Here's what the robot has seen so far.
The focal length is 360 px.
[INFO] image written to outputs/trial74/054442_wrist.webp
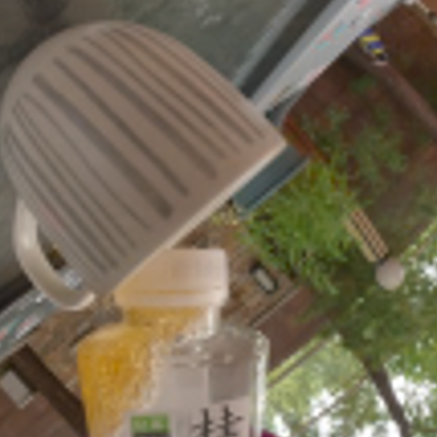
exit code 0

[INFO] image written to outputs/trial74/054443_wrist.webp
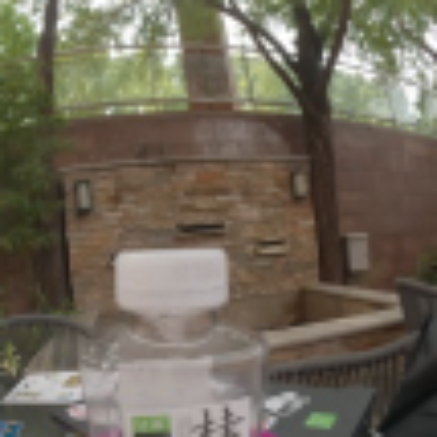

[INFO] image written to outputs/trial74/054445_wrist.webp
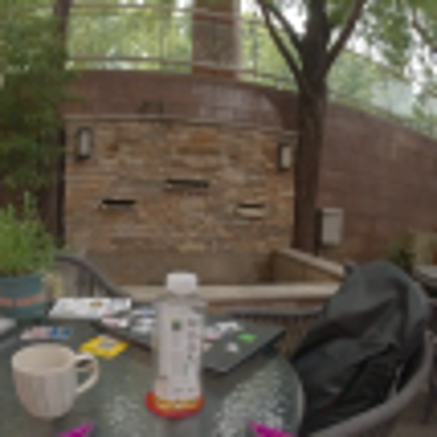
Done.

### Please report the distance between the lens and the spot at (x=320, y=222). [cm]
about 413.2 centimeters

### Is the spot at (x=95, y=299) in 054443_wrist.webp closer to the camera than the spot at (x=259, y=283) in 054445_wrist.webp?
yes

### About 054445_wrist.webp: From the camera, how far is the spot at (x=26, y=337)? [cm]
about 64.8 centimeters

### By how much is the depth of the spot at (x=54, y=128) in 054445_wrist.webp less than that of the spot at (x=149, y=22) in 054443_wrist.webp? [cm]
71.8 centimeters

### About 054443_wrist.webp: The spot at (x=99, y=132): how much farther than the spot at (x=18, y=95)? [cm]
about 66.2 centimeters

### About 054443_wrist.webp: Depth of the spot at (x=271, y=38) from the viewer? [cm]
about 365.4 centimeters

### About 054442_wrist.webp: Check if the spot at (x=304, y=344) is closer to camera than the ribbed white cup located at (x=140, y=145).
no

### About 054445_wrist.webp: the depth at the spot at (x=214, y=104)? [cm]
about 375.3 centimeters

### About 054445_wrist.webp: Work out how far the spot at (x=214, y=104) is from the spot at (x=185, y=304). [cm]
about 356.6 centimeters

